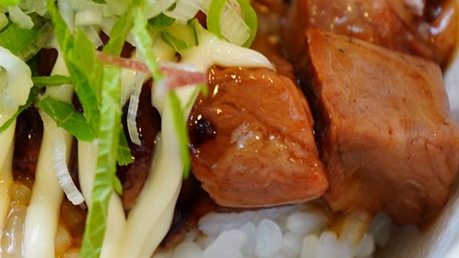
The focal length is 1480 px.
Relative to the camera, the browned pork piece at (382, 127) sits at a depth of 190 mm.
